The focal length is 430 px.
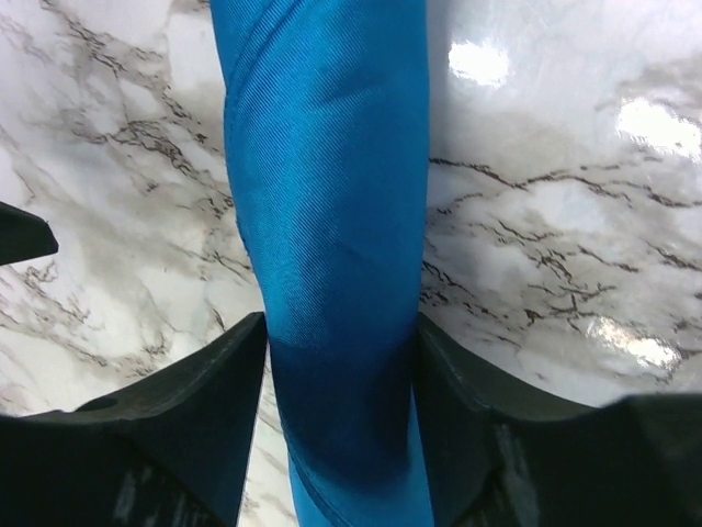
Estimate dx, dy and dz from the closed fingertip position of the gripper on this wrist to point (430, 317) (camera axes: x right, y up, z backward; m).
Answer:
(0.033, 0.002, 0.000)

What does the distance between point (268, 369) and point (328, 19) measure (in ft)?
0.46

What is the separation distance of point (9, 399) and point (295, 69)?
334 millimetres

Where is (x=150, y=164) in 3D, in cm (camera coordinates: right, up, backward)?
(-8.5, 4.2, -17.8)

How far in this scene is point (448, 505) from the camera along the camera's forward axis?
0.313ft

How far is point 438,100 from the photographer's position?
12.6cm

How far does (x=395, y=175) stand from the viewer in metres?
0.11

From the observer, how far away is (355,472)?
129mm

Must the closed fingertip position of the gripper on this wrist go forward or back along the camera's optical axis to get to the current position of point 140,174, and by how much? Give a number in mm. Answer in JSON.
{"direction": "forward", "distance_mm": 33}

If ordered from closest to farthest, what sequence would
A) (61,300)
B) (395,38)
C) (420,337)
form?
(395,38) → (420,337) → (61,300)

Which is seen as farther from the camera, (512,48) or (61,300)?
(61,300)

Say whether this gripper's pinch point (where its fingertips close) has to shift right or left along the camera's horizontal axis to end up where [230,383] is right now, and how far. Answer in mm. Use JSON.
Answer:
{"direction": "left", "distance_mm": 25}

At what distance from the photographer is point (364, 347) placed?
118 millimetres

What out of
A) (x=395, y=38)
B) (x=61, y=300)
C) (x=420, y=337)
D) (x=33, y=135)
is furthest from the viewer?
(x=61, y=300)

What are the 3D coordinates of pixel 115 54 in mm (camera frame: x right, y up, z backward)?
(-94, 83, -167)

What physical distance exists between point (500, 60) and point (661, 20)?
0.04 m

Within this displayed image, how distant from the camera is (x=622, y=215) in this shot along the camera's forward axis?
0.383 feet

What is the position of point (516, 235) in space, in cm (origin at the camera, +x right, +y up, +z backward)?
(4.9, 0.9, -12.9)

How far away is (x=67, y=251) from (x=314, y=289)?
0.573 ft

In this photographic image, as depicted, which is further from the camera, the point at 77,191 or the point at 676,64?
the point at 77,191

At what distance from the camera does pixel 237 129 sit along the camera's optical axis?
0.360 ft

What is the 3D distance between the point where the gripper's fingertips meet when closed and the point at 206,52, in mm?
106

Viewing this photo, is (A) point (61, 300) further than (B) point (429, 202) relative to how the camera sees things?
Yes

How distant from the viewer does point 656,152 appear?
4.30 inches

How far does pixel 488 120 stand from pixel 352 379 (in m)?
0.08

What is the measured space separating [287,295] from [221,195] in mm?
73

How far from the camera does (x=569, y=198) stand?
0.12m
